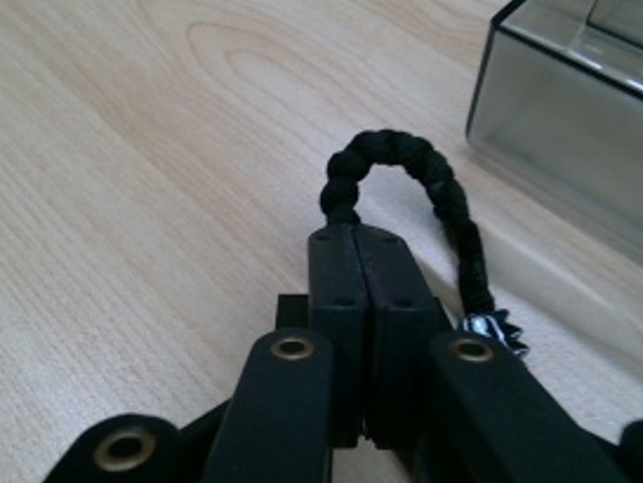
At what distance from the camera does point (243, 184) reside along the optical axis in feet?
0.467

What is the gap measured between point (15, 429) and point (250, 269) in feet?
0.210

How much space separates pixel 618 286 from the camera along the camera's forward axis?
0.400ft

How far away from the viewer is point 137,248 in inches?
5.26

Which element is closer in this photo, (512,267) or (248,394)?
(248,394)

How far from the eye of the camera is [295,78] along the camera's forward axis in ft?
0.533

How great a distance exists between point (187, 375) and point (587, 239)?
0.103 meters

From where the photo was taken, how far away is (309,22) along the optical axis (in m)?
0.176

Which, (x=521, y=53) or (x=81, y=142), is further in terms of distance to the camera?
(x=81, y=142)

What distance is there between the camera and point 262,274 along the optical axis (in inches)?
5.04

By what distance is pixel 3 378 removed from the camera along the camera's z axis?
0.384 ft

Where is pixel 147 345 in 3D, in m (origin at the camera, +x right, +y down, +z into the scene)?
(-0.041, 0.025, 0.120)

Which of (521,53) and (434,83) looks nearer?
(521,53)

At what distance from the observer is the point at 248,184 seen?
0.467ft

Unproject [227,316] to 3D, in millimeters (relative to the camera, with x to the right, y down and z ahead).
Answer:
(-23, 18, 122)

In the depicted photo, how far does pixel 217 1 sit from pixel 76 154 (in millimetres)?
78

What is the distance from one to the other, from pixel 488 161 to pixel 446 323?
0.074 meters
